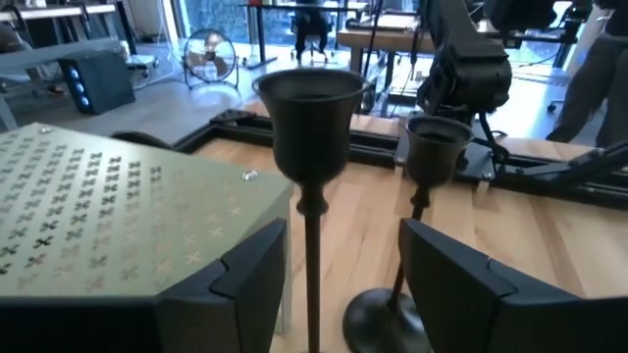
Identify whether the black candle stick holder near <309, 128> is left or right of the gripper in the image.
left

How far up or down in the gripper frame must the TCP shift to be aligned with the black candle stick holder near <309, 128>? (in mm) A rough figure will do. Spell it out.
up: thirty-eight millimetres

